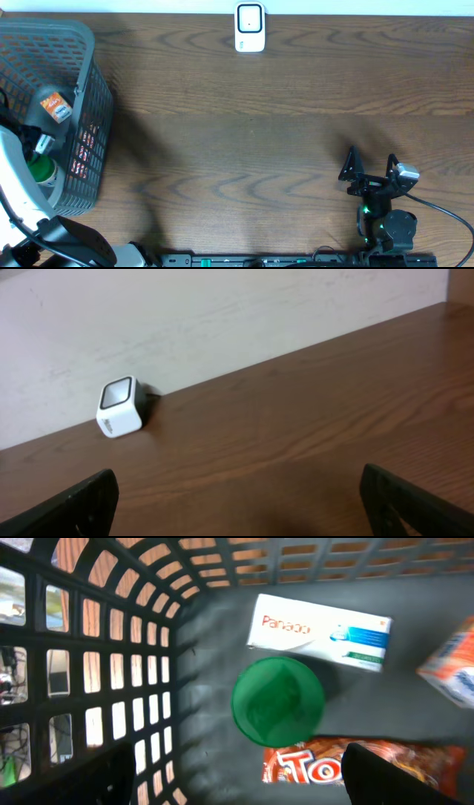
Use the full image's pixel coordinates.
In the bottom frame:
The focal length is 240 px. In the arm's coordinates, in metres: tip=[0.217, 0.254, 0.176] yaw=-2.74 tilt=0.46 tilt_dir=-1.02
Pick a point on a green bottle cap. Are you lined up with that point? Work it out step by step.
Green bottle cap: at (278, 701)
Spot straight below the gripper: (245, 721)
Error right in the image ≈ 0.022 m
Error up in the image ≈ 0.013 m
Image right, in the arm's axes = (cos(yaw), sin(yaw)) = (cos(-2.74), sin(-2.74)) = (-0.920, -0.391)
Image up, in the arm's axes = (-sin(yaw), cos(yaw)) = (0.391, -0.920)
Move = error right × image right + error up × image up = 0.022 × (-0.920, -0.391) + 0.013 × (0.391, -0.920) = (-0.015, -0.021) m
Target = tip + move = (0.217, 0.254) + (-0.015, -0.021) = (0.202, 0.233) m
Distance to move = √((-0.015)² + (-0.021)²) = 0.026 m
Lined up (within 0.02 m)? 0.026 ≥ 0.02, so no
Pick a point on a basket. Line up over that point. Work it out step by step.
Basket: at (111, 649)
Spot straight below the gripper: (245, 721)
Error right in the image ≈ -0.091 m
Error up in the image ≈ 0.047 m
Image right, in the arm's axes = (cos(yaw), sin(yaw)) = (cos(-2.74), sin(-2.74)) = (-0.920, -0.391)
Image up, in the arm's axes = (-sin(yaw), cos(yaw)) = (0.391, -0.920)
Move = error right × image right + error up × image up = -0.091 × (-0.920, -0.391) + 0.047 × (0.391, -0.920) = (0.102, -0.008) m
Target = tip + move = (0.217, 0.254) + (0.102, -0.008) = (0.319, 0.246) m
Distance to move = √(0.102² + (-0.008)²) = 0.102 m
Lined up before the move (within 0.02 m)? 0.102 ≥ 0.02, so no
